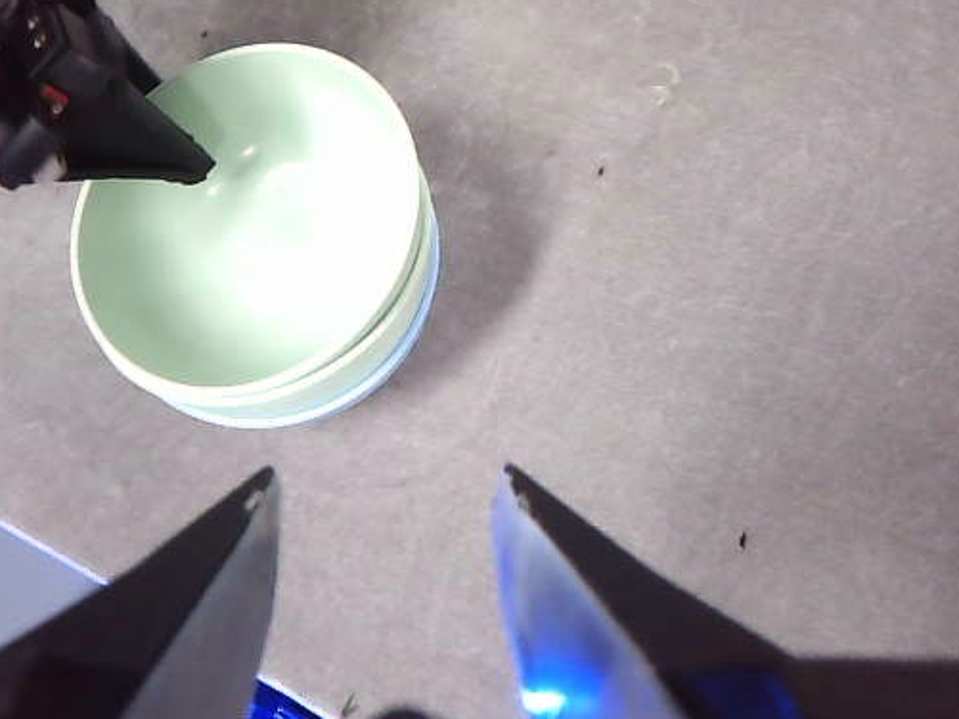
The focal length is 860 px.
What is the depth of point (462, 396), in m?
0.364
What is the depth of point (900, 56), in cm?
37.8
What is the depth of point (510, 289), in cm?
37.5
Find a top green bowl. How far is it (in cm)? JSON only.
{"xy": [224, 285], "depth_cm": 36.7}
